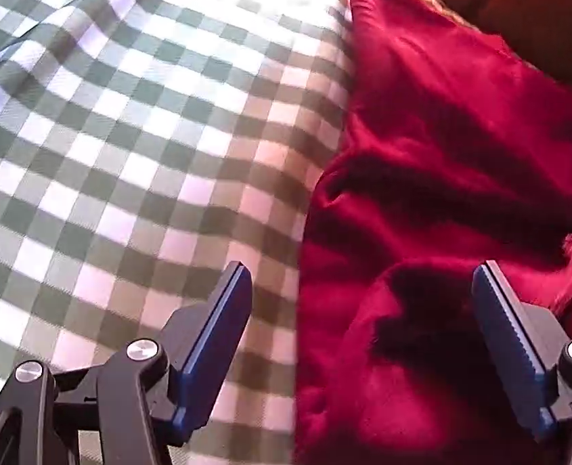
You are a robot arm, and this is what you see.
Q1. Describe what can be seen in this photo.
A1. A rumpled deep red piece of fabric lies on the right, on top of a grey-green and white checked cloth. Two dark gripper fingers reach in from the bottom of the view, one on the left and one on the right. Part of something brown shows at the top right corner.

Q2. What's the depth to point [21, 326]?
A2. I'd say 0.131 m.

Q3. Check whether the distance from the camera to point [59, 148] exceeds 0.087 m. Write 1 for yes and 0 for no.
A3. 1

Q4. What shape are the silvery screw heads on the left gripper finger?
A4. The screw heads are round.

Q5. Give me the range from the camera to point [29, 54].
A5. The camera is 0.159 m from point [29, 54].

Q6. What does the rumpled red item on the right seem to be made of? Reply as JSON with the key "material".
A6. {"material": "fabric"}

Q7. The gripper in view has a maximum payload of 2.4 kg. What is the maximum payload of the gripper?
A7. The gripper's maximum payload is 2.4 kg.

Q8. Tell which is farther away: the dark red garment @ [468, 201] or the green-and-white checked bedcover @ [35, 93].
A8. That's the dark red garment.

